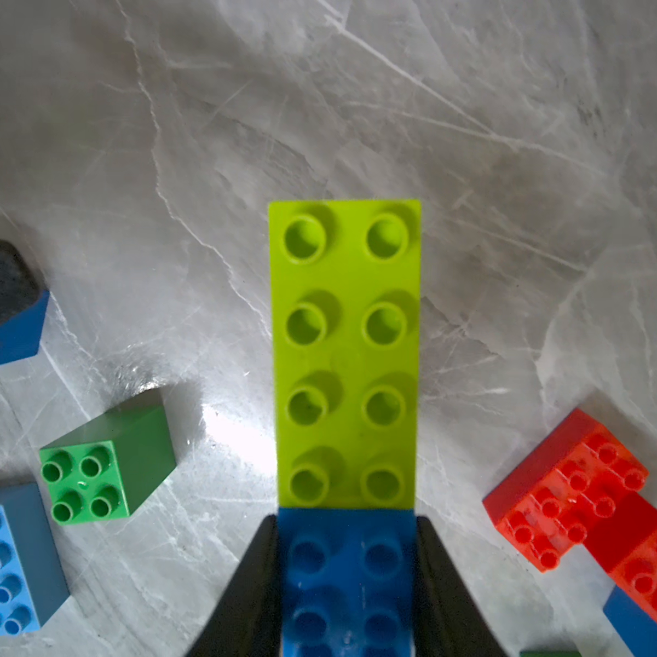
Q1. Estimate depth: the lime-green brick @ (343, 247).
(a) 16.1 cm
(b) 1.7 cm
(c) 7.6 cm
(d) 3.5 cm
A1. (c)

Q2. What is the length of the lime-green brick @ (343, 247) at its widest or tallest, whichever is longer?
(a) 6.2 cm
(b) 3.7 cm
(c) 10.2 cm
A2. (a)

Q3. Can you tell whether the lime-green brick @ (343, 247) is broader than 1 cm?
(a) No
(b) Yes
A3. (b)

